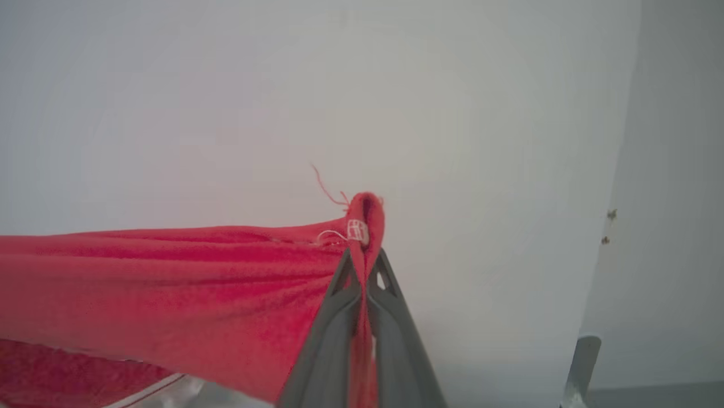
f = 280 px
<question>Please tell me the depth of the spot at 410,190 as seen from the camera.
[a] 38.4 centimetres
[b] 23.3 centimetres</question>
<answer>[a] 38.4 centimetres</answer>
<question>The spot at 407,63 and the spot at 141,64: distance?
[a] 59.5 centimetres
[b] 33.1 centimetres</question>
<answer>[b] 33.1 centimetres</answer>
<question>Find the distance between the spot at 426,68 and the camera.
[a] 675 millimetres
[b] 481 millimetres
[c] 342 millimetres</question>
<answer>[c] 342 millimetres</answer>
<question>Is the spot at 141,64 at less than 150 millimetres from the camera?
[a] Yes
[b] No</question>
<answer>[b] No</answer>
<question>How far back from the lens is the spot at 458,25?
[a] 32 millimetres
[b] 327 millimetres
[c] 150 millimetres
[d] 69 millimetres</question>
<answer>[b] 327 millimetres</answer>
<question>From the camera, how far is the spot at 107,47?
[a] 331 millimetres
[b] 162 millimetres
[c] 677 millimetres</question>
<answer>[a] 331 millimetres</answer>
